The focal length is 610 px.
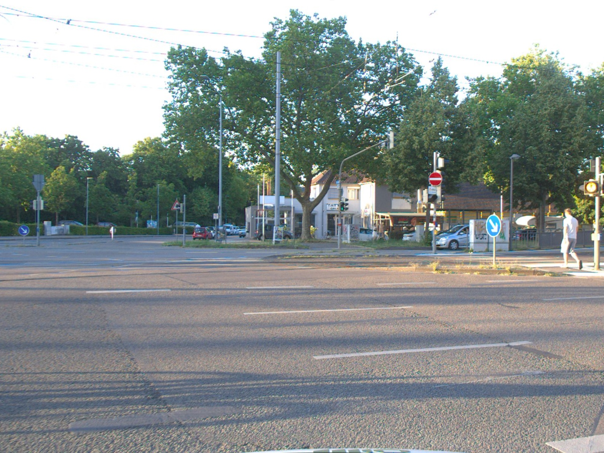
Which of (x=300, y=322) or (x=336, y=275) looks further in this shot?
(x=336, y=275)

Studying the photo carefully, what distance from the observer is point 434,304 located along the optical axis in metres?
9.68

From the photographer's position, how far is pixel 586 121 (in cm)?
4802

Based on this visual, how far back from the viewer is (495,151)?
1733 inches

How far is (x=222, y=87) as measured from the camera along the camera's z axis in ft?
143

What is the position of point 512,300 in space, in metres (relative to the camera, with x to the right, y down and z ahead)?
(3.54, 1.19, 10.15)

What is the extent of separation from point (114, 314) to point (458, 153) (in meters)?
35.4

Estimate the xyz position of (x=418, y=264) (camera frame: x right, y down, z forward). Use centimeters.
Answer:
(320, 98, 1659)

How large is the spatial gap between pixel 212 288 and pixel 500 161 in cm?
3948

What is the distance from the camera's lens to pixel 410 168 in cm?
4029

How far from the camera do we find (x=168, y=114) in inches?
1843

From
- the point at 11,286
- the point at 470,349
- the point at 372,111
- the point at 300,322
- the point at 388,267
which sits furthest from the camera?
the point at 372,111

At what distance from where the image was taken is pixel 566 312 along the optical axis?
29.0ft

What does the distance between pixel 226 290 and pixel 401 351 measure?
16.6ft

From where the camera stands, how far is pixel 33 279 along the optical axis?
11.7m

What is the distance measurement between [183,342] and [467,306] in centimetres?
470

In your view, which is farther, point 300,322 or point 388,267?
point 388,267

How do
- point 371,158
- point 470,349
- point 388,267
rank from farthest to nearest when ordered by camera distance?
1. point 371,158
2. point 388,267
3. point 470,349

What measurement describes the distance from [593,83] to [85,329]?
55729mm

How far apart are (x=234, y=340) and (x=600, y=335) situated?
4.41 metres

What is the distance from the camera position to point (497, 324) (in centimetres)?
795

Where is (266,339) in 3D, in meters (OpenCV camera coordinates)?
(-0.39, 1.19, 6.79)

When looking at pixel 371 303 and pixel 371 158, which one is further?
pixel 371 158
